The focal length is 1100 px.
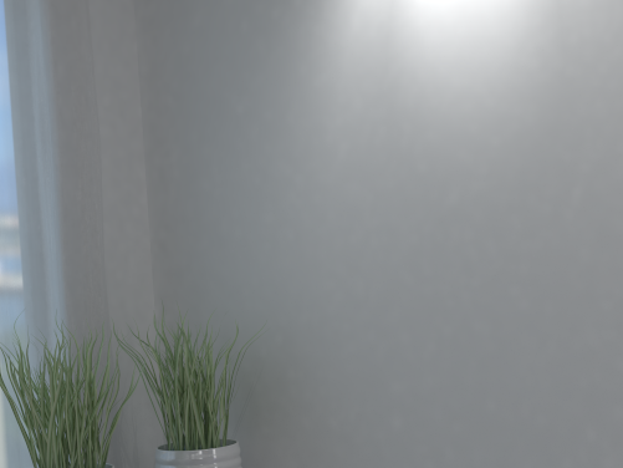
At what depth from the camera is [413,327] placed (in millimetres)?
4635

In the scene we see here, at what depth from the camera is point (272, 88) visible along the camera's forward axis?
16.8 feet

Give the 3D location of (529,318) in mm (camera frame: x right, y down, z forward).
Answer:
(847, 328, 4292)

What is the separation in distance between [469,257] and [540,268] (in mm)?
318

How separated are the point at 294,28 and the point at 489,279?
150cm

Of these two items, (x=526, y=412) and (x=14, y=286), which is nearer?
(x=526, y=412)

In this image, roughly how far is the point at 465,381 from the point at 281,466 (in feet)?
3.63

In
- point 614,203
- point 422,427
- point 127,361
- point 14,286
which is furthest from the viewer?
point 127,361

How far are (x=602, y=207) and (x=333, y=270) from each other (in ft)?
4.24

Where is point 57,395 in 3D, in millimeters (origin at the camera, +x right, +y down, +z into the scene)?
(-988, 627, 4256)

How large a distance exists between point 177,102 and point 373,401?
1.84m

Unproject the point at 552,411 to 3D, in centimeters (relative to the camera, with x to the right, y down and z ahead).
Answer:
(93, 68, 423)

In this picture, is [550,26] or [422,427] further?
[422,427]

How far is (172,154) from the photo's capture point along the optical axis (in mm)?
5555

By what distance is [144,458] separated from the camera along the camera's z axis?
5.51m

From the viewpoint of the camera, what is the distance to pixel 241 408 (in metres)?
5.27

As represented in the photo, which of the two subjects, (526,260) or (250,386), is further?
(250,386)

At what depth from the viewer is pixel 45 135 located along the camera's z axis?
200 inches

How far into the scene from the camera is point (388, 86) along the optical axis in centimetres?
471

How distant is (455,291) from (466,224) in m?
0.28

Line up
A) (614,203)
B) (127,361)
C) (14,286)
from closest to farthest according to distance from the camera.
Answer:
(614,203) < (14,286) < (127,361)

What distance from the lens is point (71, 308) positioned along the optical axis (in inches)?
204

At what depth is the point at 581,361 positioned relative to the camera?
4.16m
